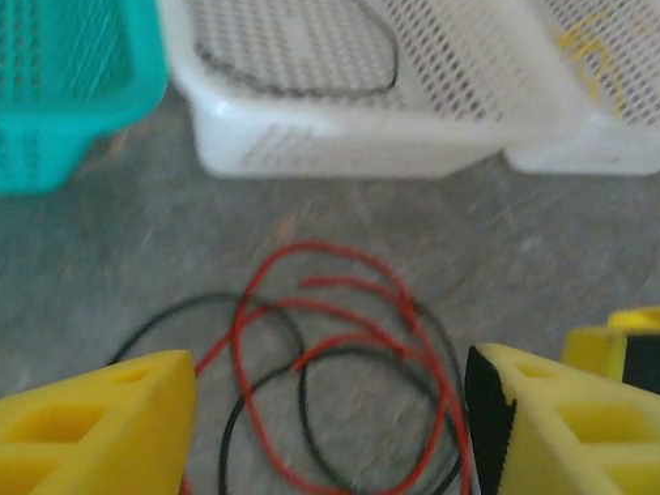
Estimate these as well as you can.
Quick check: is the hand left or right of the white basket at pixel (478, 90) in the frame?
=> Left.
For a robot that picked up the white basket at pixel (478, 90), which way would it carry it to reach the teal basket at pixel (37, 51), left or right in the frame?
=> Left.
